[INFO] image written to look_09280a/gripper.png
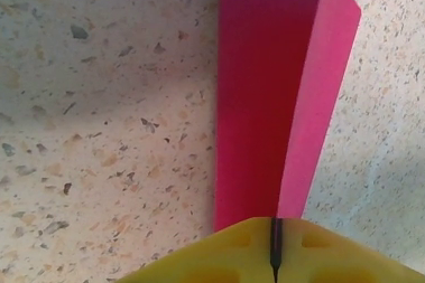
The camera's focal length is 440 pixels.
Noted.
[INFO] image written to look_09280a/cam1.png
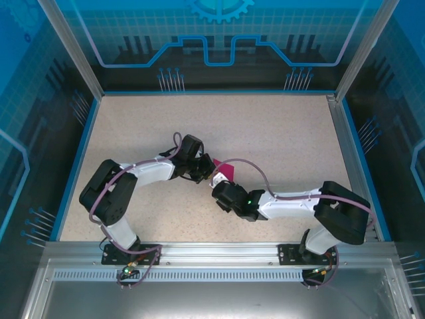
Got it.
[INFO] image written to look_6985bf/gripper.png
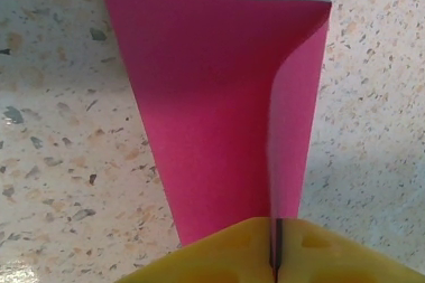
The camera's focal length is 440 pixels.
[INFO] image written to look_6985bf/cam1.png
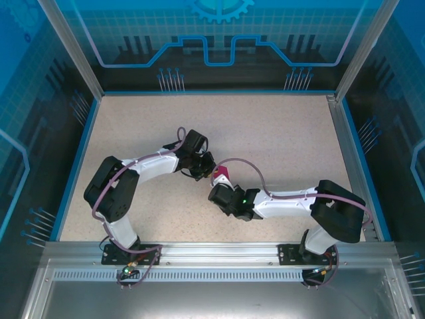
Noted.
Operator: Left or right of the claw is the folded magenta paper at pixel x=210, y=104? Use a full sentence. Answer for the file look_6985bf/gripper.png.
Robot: With the gripper as reference, the folded magenta paper at pixel x=210, y=104 sits to the left.
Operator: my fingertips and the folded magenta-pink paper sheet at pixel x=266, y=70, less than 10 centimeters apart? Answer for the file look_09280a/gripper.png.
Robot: Yes.
